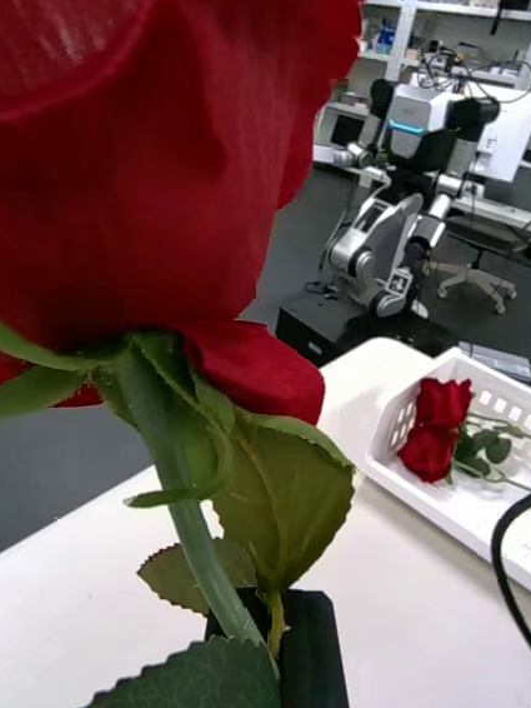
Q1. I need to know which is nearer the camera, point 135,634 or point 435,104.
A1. point 135,634

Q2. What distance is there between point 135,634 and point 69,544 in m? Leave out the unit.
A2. 0.127

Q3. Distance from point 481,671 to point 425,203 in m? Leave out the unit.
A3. 1.887

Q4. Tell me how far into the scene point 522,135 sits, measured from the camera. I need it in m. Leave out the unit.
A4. 2.353

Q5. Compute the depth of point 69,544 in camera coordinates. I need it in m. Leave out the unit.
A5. 0.524

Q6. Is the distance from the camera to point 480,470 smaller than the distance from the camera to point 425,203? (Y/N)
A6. Y

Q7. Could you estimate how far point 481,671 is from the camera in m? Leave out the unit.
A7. 0.472

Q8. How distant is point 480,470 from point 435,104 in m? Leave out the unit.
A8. 1.576

